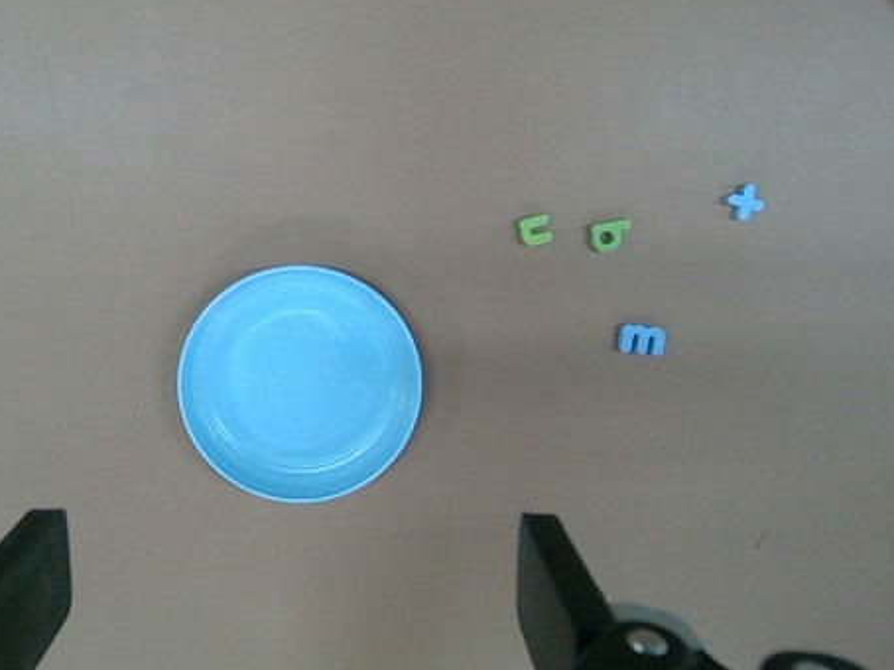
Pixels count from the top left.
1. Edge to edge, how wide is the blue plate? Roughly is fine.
Around 0.20 m across.
